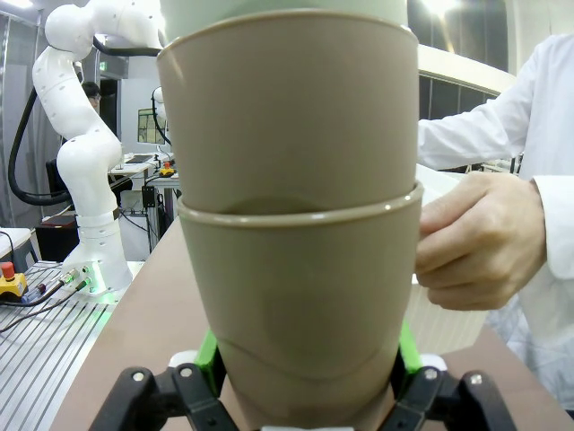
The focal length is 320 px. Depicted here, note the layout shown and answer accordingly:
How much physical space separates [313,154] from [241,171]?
15 mm

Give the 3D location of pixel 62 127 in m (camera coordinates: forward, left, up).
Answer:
(0.606, 0.535, 0.232)

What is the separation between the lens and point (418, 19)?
16.482 ft

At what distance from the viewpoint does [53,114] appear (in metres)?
0.586

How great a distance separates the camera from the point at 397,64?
0.062 meters

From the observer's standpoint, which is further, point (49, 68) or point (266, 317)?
point (49, 68)

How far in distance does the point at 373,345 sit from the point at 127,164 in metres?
2.834

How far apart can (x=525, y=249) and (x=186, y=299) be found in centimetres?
48.5

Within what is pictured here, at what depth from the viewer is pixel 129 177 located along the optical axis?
2453mm

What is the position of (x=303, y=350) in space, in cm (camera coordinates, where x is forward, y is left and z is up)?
(8.2, -0.4, -3.3)

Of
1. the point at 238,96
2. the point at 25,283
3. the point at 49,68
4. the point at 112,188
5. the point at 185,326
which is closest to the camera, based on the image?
the point at 238,96

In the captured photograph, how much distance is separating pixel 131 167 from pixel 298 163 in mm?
2712

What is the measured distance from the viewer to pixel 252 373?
9.1cm

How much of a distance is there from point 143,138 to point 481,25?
257.25 inches

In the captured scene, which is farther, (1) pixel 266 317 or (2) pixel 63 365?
(2) pixel 63 365

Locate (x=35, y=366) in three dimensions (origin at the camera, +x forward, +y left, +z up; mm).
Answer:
(454, 503, -281)

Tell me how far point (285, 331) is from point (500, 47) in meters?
7.519

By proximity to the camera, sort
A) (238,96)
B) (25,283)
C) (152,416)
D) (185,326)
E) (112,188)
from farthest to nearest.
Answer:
(112,188), (25,283), (185,326), (152,416), (238,96)

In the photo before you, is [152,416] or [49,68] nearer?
[152,416]

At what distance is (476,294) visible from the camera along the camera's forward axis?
0.577ft

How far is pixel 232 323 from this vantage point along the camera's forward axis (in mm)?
84

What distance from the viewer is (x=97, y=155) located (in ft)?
2.086

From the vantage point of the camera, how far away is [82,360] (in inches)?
19.94
